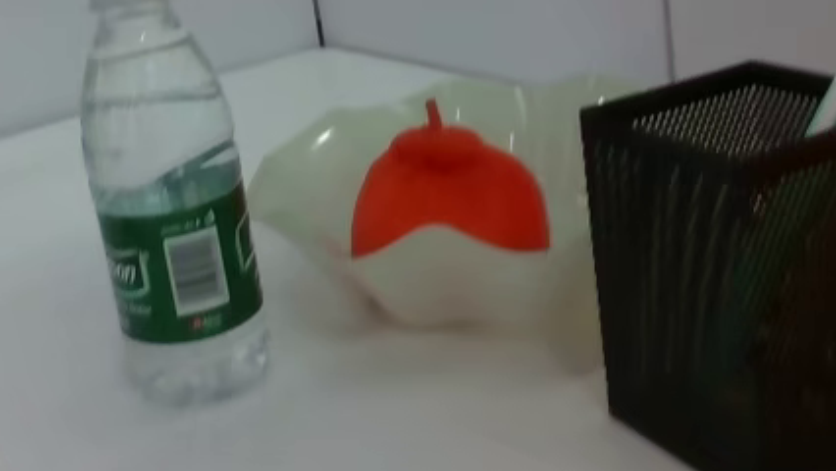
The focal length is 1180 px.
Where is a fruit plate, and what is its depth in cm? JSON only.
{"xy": [434, 281], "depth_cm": 45.9}
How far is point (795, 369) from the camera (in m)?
0.34
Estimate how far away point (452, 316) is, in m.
0.48
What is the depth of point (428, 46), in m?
0.91
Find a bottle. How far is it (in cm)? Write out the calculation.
Position in the image: (159, 148)
Opposite edges: (90, 187), (239, 159)
Apparent span = √((239 − 90)² + (187 − 159)²) = 152 px
Actual span ≈ 5.8 cm
Distance from the camera = focal length × actual span ÷ apparent span = 1180 × 5.8 ÷ 152 = 45.0 cm
